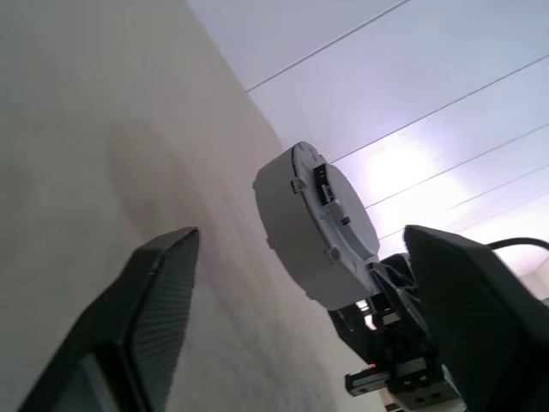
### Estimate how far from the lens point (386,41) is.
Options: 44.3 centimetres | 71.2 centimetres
71.2 centimetres

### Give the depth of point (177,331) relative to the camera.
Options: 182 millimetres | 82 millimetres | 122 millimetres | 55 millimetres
82 millimetres

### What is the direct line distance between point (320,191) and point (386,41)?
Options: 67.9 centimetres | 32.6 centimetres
67.9 centimetres

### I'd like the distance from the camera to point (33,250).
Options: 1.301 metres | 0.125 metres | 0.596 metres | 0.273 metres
0.125 metres

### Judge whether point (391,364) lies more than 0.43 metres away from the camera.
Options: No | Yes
No

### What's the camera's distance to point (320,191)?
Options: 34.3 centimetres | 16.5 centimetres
16.5 centimetres

